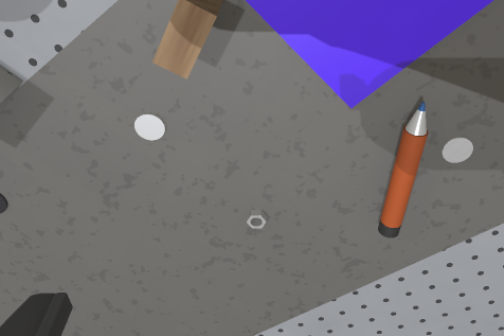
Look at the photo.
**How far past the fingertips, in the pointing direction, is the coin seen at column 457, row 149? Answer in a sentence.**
Measured along the approach axis, the fingertips are short of the coin seen at column 457, row 149 by 193 millimeters.

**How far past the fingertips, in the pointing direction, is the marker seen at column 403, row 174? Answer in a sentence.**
Measured along the approach axis, the fingertips are short of the marker seen at column 403, row 174 by 180 millimeters.

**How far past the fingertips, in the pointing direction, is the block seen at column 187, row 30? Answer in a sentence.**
Measured along the approach axis, the fingertips are short of the block seen at column 187, row 30 by 171 millimeters.

